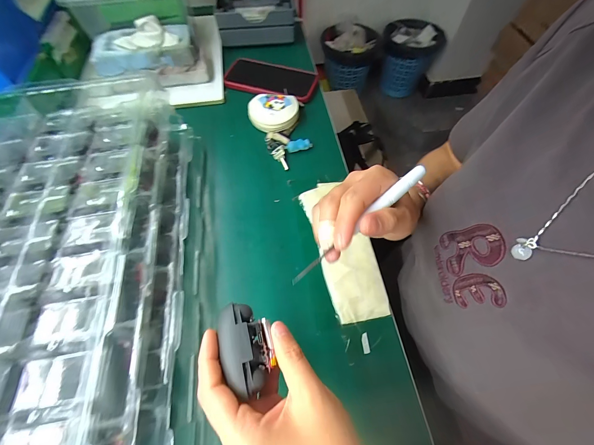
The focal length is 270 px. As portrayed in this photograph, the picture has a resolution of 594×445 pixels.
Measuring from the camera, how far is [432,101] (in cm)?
134.6

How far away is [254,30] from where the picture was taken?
0.544 m

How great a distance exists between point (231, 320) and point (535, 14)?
4.055 feet

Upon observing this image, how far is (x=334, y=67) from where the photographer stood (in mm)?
1198

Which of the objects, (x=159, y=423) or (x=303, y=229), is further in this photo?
(x=303, y=229)

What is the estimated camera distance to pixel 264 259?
0.346m

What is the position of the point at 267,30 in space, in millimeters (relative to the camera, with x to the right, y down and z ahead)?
(-59, -386, 547)

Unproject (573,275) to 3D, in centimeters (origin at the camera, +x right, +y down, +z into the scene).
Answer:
(17.3, 3.3, 17.1)

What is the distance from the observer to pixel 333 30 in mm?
1229

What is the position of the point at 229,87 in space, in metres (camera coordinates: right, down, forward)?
(-0.126, -0.252, 0.508)

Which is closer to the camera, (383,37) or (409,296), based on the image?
(409,296)

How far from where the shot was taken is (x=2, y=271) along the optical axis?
0.812ft

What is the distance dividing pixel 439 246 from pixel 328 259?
0.108 meters

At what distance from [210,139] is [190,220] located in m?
0.152

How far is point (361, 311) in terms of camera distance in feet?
1.019

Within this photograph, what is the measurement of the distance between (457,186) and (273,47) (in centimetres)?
51.1

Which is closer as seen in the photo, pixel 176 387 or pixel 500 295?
pixel 500 295

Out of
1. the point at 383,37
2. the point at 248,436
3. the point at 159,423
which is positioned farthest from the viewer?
the point at 383,37

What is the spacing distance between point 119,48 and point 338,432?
612 mm

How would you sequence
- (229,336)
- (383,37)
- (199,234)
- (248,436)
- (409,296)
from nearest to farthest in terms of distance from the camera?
(248,436) → (229,336) → (409,296) → (199,234) → (383,37)

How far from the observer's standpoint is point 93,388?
19.8cm

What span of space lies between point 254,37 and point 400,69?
0.949m

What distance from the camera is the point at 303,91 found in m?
0.659
